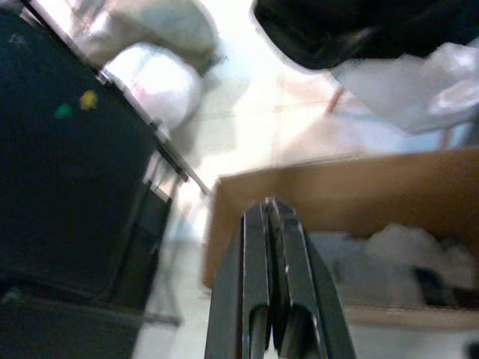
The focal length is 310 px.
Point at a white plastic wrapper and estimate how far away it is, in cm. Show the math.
Position in the image: (163, 84)
Endpoints: (127, 48), (191, 113)
Span in the image = sqrt((191 - 127)^2 + (113 - 48)^2) = 91 px
Actual span: about 31.7 cm
Distance from the camera = focal length * actual span / span in the image = 310 * 31.7 / 91 = 108.0 cm
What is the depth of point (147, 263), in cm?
84.9
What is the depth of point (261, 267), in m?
0.073
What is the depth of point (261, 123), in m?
1.066
